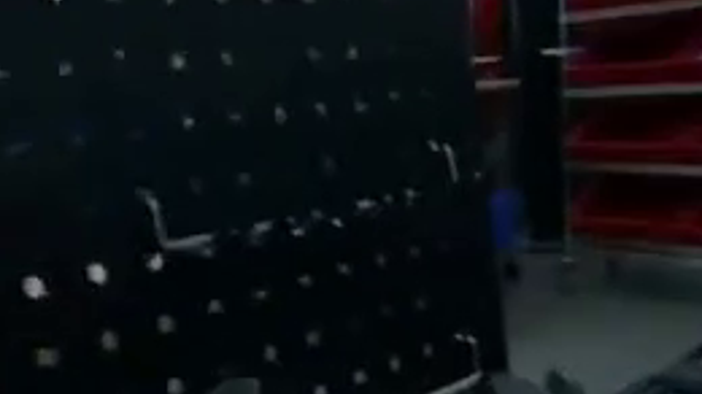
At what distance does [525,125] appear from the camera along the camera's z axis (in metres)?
3.81

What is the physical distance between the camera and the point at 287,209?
48.4 centimetres

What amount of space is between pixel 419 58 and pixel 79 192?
259mm

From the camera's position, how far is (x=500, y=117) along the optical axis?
3853mm

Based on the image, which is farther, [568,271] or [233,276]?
[568,271]

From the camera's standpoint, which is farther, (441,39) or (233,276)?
(441,39)

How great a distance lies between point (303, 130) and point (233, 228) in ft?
0.25

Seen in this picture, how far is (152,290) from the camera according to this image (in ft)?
1.38

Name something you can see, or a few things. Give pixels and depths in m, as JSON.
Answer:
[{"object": "black perforated peg board", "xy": [109, 236], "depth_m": 0.406}]

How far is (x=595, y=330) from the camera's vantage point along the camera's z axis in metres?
2.91

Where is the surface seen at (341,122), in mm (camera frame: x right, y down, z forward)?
(-7, -43, 519)

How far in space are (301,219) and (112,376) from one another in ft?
0.47

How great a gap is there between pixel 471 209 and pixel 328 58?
15.5 centimetres

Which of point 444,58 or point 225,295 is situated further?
point 444,58

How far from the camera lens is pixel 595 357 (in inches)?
103.73

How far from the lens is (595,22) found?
11.746 ft

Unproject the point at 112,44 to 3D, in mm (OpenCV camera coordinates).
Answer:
(-113, -72, 413)

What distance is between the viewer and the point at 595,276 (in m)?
3.60
